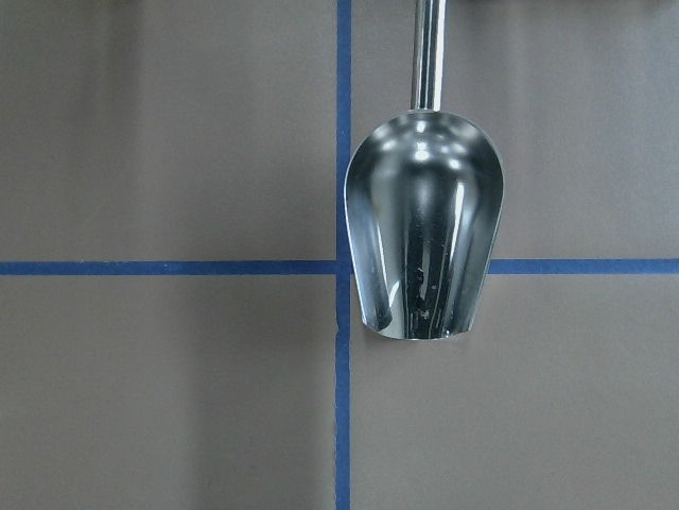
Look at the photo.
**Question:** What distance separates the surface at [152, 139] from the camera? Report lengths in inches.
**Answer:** Looks like 14.0 inches.

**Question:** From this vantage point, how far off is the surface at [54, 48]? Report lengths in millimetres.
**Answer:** Around 363 millimetres.

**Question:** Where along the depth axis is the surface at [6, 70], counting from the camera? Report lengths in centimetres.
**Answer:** I'd estimate 36.5 centimetres.

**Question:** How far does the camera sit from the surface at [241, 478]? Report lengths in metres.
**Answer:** Roughly 0.340 metres from the viewpoint.

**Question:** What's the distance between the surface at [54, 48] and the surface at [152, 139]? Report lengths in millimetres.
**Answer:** Around 104 millimetres, point to point.

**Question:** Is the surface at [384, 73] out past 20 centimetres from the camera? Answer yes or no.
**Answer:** yes

